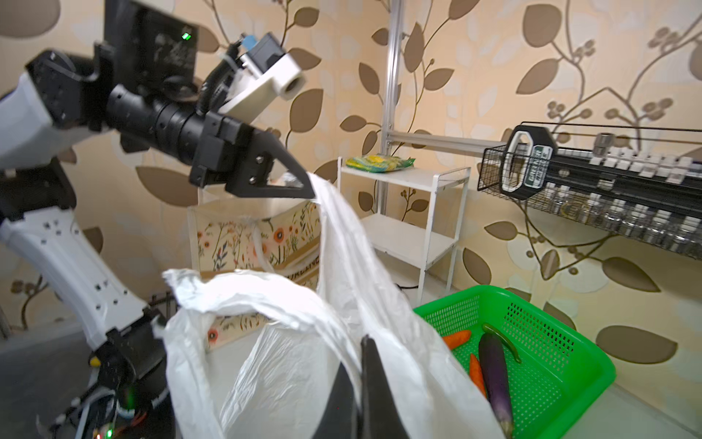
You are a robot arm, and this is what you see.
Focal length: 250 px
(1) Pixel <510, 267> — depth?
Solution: About 667 millimetres.
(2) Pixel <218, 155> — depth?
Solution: About 216 millimetres.
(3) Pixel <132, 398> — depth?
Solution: About 364 millimetres.
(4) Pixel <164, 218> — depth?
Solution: About 622 millimetres.
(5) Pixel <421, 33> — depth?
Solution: About 803 millimetres.
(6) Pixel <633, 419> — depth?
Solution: About 438 millimetres.
